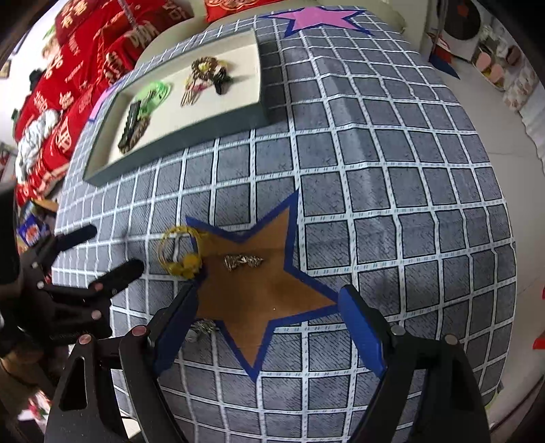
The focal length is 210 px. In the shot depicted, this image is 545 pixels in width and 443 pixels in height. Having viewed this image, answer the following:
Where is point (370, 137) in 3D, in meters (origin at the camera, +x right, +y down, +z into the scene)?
(0.096, -0.088, 0.162)

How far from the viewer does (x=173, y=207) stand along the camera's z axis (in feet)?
0.650

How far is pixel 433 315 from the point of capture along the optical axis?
0.120 m

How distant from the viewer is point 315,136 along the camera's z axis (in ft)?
0.574

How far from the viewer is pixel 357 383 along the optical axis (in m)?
0.125

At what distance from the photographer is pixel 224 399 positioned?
5.80 inches

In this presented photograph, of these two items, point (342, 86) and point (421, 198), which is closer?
point (421, 198)

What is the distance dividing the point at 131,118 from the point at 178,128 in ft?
0.497

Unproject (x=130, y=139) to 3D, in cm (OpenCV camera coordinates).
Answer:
(-19.6, -13.4, 23.3)

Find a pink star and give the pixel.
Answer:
(316, 17)

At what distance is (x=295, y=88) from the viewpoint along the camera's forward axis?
0.193m

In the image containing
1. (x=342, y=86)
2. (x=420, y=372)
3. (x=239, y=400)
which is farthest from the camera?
(x=342, y=86)

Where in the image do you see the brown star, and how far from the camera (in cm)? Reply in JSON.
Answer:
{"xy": [259, 282], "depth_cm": 16.2}

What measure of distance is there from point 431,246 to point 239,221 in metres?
0.166

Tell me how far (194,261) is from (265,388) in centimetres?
12.6

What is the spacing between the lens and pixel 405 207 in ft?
0.474

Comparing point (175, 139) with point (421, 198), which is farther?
point (175, 139)

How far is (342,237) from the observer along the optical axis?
152 mm

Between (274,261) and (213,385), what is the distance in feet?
0.434
